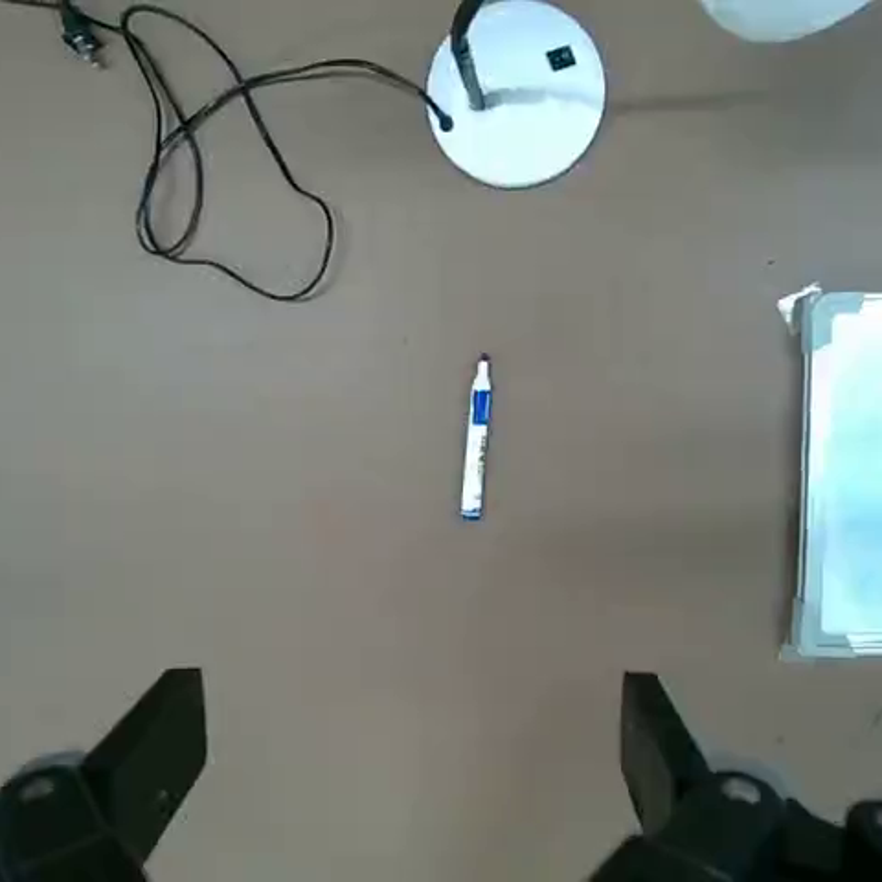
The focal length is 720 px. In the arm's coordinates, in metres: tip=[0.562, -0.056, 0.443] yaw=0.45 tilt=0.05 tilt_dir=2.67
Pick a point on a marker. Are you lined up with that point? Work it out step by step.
Marker: at (482, 386)
Spot straight below the gripper: (470, 468)
Offset right in the picture ≈ 0.009 m
Offset up in the picture ≈ 0.067 m
Picture right, in the arm's axes = (cos(yaw), sin(yaw)) = (cos(0.45), sin(0.45)) = (0.900, 0.435)
Picture up, in the arm's axes = (-sin(yaw), cos(yaw)) = (-0.435, 0.900)
Move = offset right × picture right + offset up × picture up = 0.009 × (0.900, 0.435) + 0.067 × (-0.435, 0.900) = (-0.021, 0.064) m
Target = tip + move = (0.562, -0.056) + (-0.021, 0.064) = (0.541, 0.008) m
Length of the move = √((-0.021)² + 0.064²) = 0.067 m
Lined up (within 0.02 m)? 0.067 ≥ 0.02, so no
